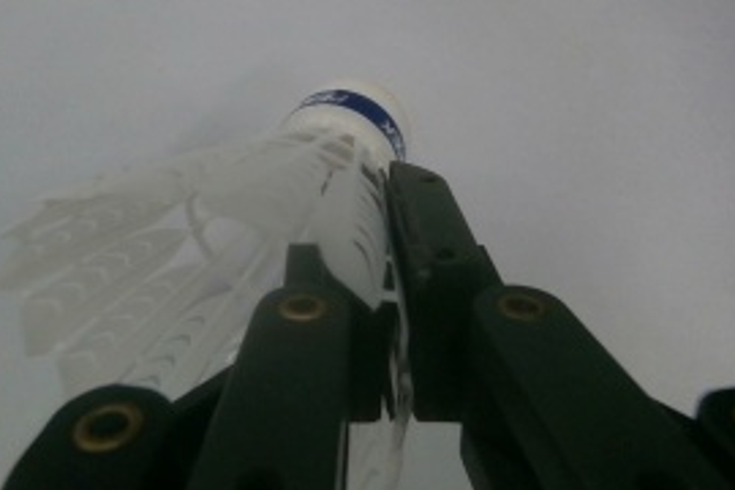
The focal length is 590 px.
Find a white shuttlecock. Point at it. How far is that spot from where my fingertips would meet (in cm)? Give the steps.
Where the fingertips would meet: at (372, 216), depth ≈ 11.4 cm
White shuttlecock: at (107, 295), depth ≈ 10.9 cm
Ahead = object depth − fingertip depth = 10.9 − 11.4 = -0.5 cm
Right of the fingertips ≈ -4.9 cm
Down from the fingertips ≈ 1.4 cm
Distance = √(ahead² + right² + down²) = √((-0.5)² + (-4.9)² + 1.4²) = 5.1 cm
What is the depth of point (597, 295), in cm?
16.0
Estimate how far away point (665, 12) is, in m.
0.220
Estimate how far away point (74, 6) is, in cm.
15.9
